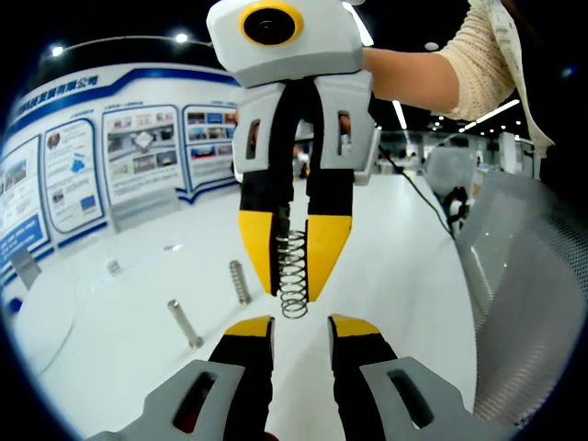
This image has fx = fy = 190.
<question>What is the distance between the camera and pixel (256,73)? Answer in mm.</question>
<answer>84 millimeters</answer>
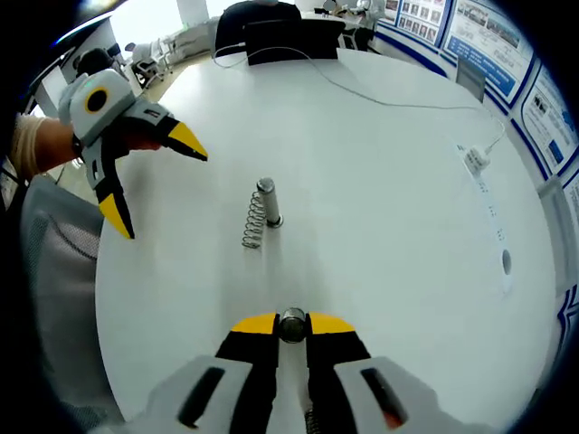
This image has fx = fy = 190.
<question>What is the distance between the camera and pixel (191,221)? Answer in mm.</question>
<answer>170 millimeters</answer>
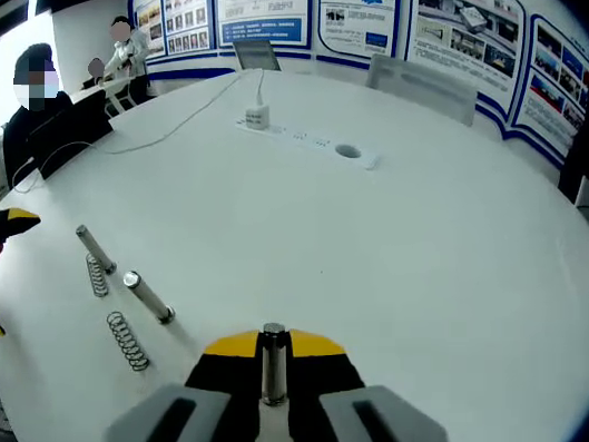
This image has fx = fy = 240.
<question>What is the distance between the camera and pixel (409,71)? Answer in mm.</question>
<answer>649 millimeters</answer>
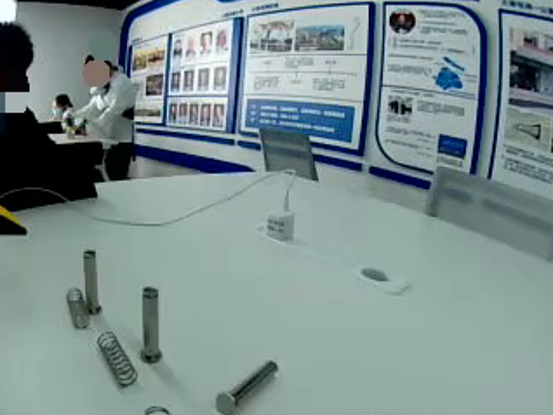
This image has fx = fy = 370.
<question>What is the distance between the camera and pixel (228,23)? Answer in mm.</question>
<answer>2962 millimeters</answer>
